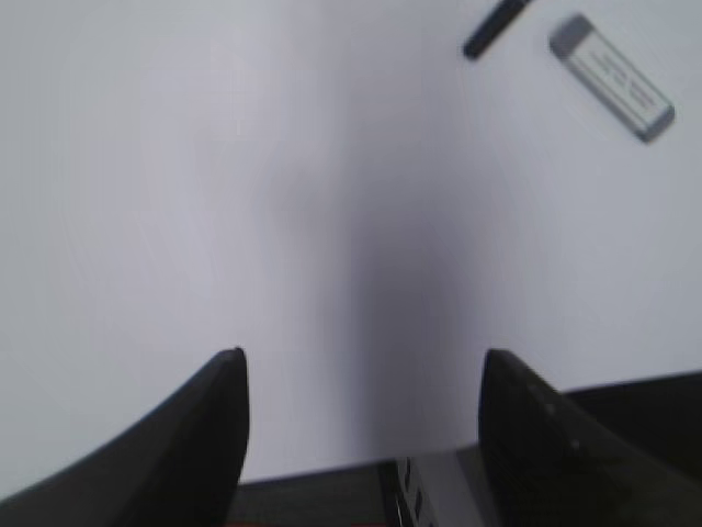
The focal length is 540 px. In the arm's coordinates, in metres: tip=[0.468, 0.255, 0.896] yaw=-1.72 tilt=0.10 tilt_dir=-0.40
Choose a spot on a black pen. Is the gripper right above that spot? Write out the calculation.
Black pen: pixel (480, 37)
Going straight down, the gripper lands at: (351, 243)
Offset right in the image ≈ 0.049 m
Offset up in the image ≈ 0.083 m
Image right, in the arm's axes = (cos(yaw), sin(yaw)) = (cos(-1.72), sin(-1.72)) = (-0.149, -0.989)
Image up, in the arm's axes = (-sin(yaw), cos(yaw)) = (0.989, -0.149)
Move = offset right × image right + offset up × image up = 0.049 × (-0.149, -0.989) + 0.083 × (0.989, -0.149) = (0.075, -0.061) m
New position = tip + move = (0.468, 0.255) + (0.075, -0.061) = (0.543, 0.194) m
Length of the move = √(0.075² + (-0.061)²) = 0.097 m
Lined up (within 0.02 m)? 0.097 ≥ 0.02, so no
